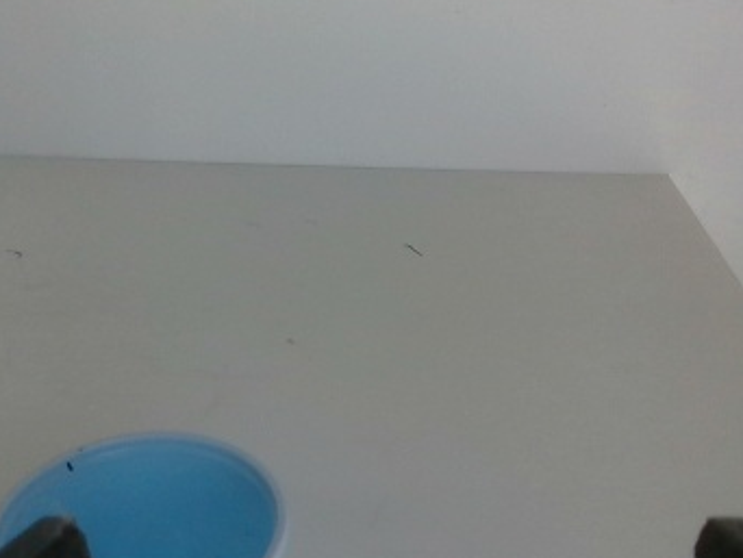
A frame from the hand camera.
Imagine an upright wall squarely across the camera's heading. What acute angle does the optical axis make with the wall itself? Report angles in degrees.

Approx. 61 deg

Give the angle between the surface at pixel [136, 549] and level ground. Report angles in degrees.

Approx. 22 deg

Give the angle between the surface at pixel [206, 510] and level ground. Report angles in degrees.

Approx. 47 deg

